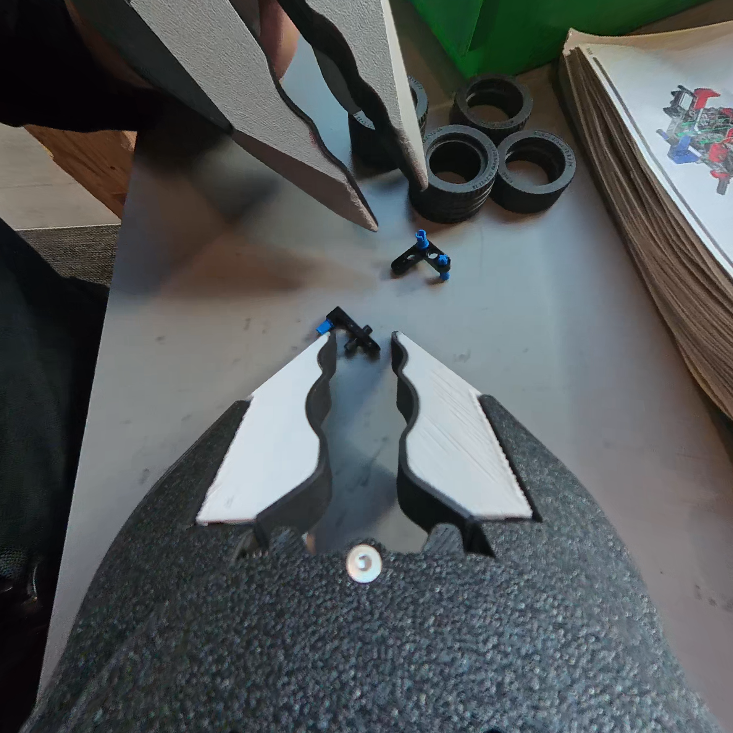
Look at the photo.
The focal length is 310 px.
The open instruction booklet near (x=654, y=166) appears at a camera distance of 14.4 cm.
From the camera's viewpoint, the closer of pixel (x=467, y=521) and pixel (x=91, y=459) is pixel (x=467, y=521).
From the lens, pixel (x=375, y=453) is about 14.3 cm away.
